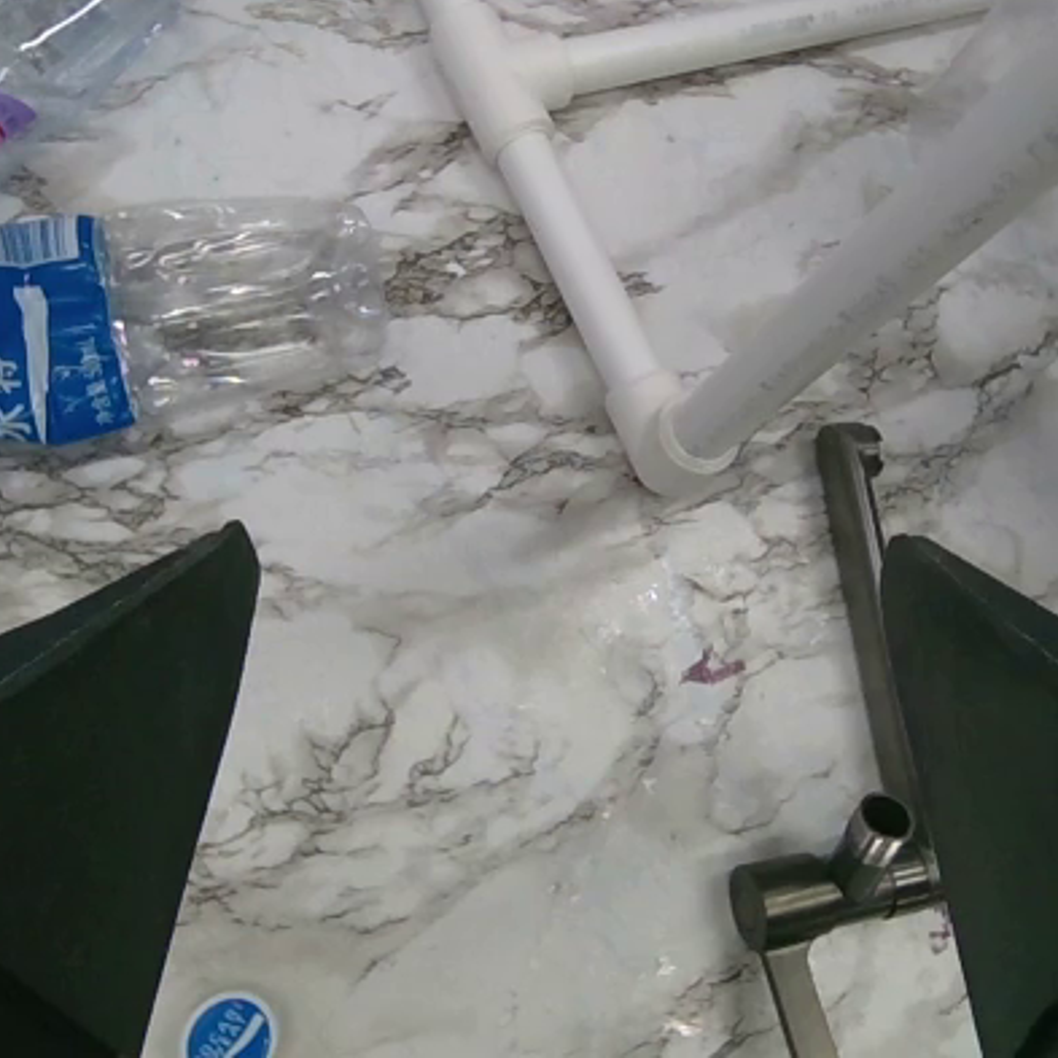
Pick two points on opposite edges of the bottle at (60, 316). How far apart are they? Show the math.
Real size ≈ 8.0 cm
Edge pixels: (51, 220), (72, 442)
Apparent size = √((72 − 51)² + (442 − 220)²) = 223 px
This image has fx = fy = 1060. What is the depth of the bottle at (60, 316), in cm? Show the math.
Depth = focal length × real size / apparent size = 1060 × 8.0 / 223 = 38.0 cm
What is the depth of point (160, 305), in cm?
41.3
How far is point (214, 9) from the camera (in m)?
0.465
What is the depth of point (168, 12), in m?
0.449
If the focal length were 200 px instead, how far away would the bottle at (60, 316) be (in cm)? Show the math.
Depth = focal length × real size / apparent size = 200 × 8.0 / 223 = 7.2 cm
